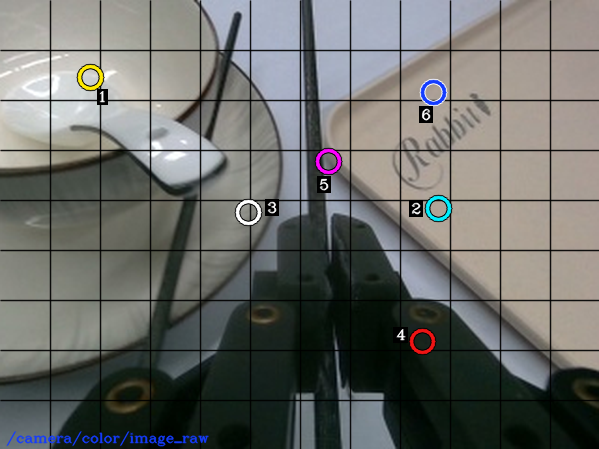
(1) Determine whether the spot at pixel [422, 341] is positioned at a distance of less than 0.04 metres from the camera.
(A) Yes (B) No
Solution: B
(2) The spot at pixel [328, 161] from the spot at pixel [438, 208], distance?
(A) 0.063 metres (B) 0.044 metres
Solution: A
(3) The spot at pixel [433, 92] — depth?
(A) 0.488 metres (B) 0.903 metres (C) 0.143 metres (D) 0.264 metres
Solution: D
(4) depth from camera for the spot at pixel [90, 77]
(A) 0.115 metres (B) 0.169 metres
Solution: B
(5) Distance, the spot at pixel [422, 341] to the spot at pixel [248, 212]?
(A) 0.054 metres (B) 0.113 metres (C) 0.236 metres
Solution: B
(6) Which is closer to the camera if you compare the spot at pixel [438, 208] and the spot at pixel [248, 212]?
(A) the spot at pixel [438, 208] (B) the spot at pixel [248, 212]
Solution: B
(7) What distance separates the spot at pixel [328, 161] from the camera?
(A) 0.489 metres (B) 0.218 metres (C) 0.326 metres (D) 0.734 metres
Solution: B
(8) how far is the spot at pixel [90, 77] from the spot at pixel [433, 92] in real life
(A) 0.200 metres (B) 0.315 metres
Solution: A
